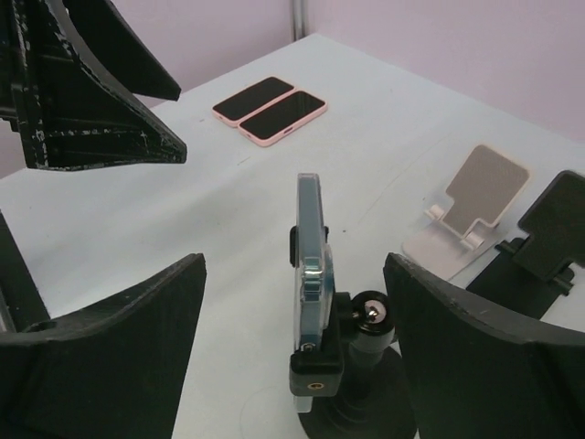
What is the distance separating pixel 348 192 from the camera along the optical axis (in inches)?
19.40

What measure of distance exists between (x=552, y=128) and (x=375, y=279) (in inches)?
15.60

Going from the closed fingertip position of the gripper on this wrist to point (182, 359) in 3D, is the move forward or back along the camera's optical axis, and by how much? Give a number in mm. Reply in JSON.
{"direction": "back", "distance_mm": 26}

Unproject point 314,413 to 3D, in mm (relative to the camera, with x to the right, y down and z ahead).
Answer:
(16, 168, 311)

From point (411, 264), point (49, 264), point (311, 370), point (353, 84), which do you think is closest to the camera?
point (411, 264)

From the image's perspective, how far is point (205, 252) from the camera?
17.47 inches

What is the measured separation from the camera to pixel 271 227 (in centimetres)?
46.2

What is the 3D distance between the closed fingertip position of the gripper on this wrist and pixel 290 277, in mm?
269

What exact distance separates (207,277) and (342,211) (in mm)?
189

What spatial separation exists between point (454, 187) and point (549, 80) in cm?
28.9

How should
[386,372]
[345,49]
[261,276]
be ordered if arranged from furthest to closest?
[345,49]
[261,276]
[386,372]

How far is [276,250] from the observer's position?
439mm

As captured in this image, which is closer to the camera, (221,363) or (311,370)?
(311,370)

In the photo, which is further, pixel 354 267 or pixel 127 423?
pixel 354 267

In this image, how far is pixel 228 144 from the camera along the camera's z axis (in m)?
0.574

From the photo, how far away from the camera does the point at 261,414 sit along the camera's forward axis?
1.063 ft

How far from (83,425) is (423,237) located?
16.18 inches

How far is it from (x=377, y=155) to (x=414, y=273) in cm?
44.1

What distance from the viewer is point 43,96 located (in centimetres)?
18.3

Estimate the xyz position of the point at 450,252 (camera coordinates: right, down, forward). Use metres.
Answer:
(0.178, 0.036, 0.414)

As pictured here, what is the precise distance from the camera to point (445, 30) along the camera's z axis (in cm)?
58.9

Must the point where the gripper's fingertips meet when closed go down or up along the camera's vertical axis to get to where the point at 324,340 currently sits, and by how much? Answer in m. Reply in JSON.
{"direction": "down", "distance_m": 0.039}

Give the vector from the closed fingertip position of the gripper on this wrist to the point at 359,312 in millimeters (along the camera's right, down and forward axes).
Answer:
(36, 33, 46)

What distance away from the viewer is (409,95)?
633 millimetres

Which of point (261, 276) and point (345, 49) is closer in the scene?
point (261, 276)

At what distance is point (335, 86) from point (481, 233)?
1.342 ft

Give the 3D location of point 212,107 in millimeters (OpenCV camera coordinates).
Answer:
(-152, -207, 646)
